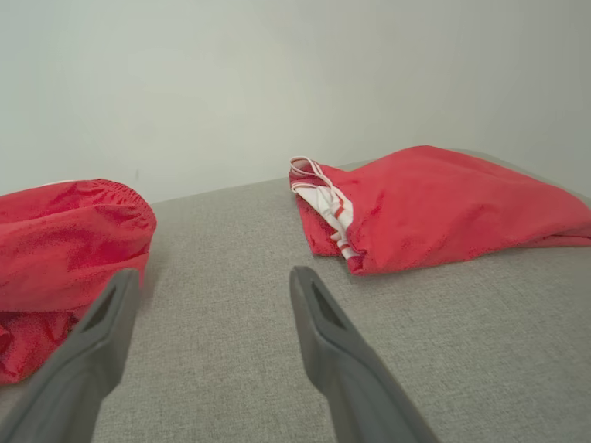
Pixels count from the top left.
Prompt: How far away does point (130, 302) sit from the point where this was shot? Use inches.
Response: 3.6

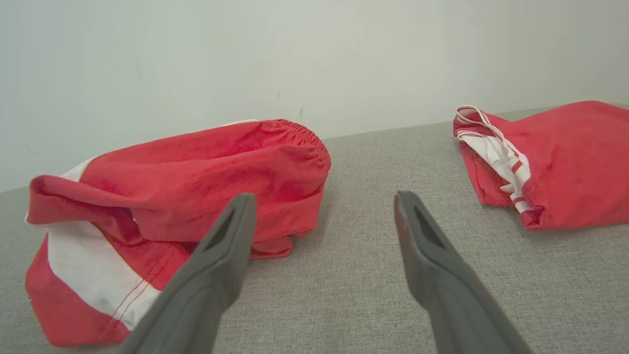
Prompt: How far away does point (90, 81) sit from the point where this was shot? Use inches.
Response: 26.1

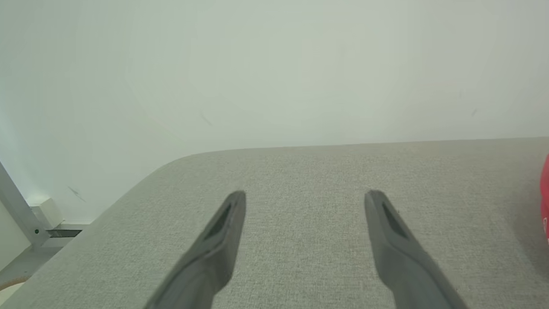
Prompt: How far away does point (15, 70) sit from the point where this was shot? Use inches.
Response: 30.3

